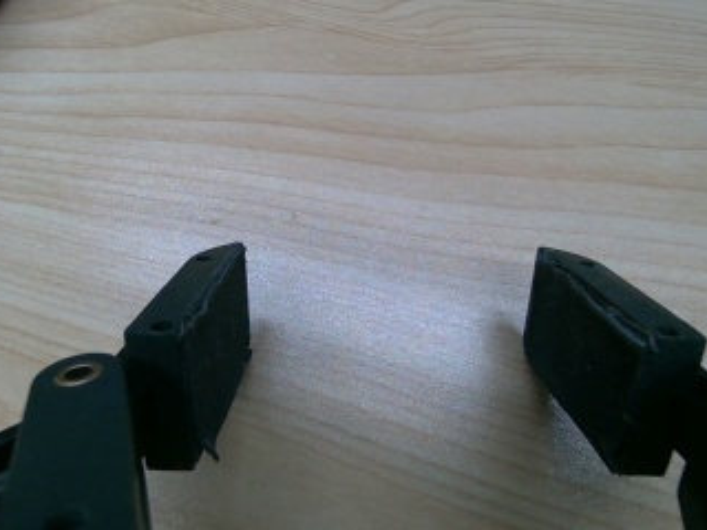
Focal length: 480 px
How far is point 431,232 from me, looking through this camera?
That's 121mm.
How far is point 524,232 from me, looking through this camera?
That's 122mm.
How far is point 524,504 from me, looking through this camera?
That's 92mm.
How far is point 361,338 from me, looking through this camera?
That's 108mm.
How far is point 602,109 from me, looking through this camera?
That's 143mm.
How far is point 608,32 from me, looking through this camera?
That's 161mm.
